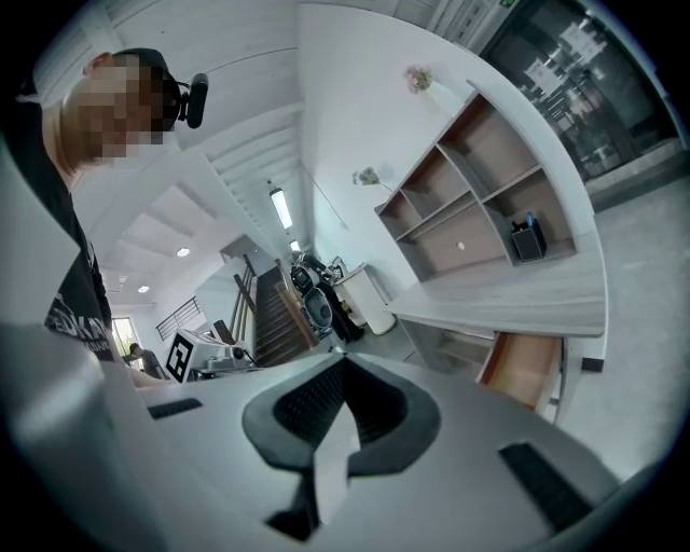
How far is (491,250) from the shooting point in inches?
22.38

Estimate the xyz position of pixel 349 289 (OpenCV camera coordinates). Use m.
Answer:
(0.059, 0.150, 1.619)

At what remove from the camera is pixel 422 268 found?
0.967m

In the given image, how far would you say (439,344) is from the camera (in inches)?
35.56

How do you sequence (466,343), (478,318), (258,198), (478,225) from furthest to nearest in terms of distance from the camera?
1. (258,198)
2. (466,343)
3. (478,225)
4. (478,318)

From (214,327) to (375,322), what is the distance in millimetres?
2687

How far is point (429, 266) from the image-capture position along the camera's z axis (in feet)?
3.171

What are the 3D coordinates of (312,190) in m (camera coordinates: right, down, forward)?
(-0.488, -1.297, 2.313)

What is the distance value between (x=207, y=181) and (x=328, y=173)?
138.2cm

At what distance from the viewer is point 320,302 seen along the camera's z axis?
1802 mm

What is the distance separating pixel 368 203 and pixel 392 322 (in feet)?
3.916

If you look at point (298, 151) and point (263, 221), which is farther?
point (263, 221)

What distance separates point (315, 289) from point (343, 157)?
1.322 meters

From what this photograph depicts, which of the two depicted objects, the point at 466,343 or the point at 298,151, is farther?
the point at 298,151

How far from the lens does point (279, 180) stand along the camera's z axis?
7.145ft

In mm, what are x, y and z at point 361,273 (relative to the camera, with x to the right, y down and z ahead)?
(177, -12, 1606)

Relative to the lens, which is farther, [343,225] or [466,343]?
[343,225]

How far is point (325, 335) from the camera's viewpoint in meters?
2.625

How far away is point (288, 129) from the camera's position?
1.456 meters

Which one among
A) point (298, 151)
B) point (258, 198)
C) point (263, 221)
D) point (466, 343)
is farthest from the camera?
point (263, 221)

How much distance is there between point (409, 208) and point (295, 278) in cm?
142.9

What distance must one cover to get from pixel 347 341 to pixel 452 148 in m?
1.967

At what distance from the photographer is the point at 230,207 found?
6.448ft
